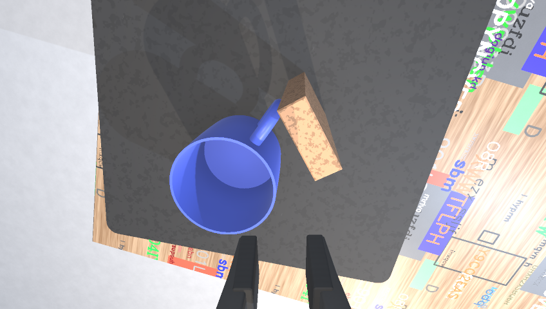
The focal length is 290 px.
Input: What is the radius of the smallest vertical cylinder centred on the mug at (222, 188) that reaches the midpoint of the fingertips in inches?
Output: 2.1 inches
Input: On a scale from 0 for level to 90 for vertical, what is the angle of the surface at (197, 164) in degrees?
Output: 88 degrees
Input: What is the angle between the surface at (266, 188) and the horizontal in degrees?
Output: 88 degrees
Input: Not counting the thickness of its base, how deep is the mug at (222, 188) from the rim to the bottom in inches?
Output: 2.9 inches
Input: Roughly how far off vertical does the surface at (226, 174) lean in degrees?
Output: 90 degrees
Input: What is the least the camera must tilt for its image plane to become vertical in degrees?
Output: 68 degrees
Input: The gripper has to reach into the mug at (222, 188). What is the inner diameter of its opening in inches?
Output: 3.1 inches
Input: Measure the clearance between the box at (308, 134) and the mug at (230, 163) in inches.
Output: 0.3 inches
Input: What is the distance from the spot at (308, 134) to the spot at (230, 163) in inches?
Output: 6.4 inches
